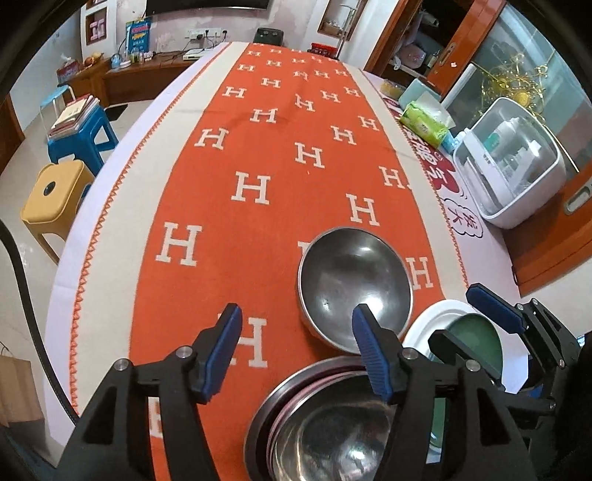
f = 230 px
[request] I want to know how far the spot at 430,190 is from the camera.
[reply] I'd say 37.6 cm.
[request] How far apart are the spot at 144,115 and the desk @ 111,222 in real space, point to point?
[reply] Looks like 23.1 cm.
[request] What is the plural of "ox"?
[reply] Oxen
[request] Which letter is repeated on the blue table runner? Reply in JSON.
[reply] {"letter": "H", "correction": "The runner is orange, not blue."}
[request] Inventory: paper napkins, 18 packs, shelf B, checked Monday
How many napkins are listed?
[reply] 18 packs
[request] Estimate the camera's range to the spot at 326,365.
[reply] Estimated at 14.8 cm.
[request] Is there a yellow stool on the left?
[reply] Yes, a yellow stool stands on the left.
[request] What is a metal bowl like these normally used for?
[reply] Holding or mixing food
